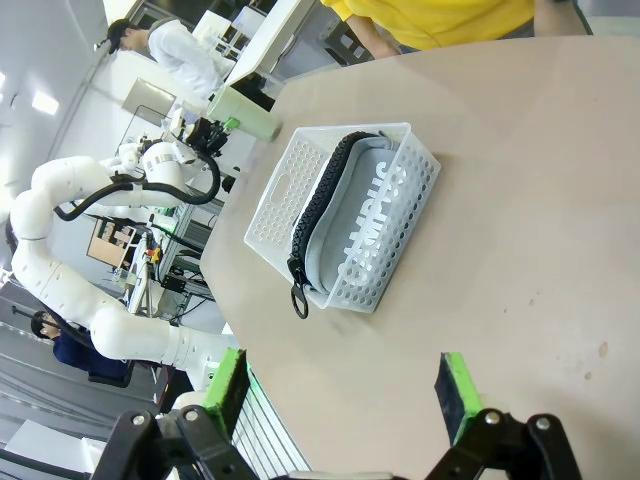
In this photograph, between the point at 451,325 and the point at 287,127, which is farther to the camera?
the point at 287,127

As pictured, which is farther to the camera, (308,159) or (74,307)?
(74,307)

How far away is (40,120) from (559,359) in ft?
14.566

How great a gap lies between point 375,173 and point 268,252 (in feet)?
0.734

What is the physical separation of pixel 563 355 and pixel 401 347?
0.170 meters

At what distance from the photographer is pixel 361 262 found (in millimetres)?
377

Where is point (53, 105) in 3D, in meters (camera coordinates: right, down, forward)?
(-2.956, -1.566, 3.007)

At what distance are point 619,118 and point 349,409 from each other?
412 millimetres

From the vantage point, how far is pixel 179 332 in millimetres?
837

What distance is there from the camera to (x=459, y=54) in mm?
438

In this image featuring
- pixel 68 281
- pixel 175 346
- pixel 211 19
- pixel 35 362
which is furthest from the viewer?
pixel 211 19

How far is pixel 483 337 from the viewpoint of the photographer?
290mm

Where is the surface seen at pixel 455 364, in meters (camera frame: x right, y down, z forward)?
(0.050, 0.043, 0.123)

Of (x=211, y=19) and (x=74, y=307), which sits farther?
(x=211, y=19)

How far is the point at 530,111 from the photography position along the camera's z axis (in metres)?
0.319

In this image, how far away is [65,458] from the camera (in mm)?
857

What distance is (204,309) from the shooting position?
8.669ft

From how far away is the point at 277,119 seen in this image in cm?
87.6

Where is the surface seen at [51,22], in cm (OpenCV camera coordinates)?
(-250.0, -208.5, 219.2)

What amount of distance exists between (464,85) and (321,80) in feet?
1.490

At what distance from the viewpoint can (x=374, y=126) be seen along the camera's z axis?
0.405 metres

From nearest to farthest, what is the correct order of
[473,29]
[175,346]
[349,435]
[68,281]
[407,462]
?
[407,462] < [349,435] < [473,29] < [68,281] < [175,346]

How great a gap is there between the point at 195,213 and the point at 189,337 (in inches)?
61.79
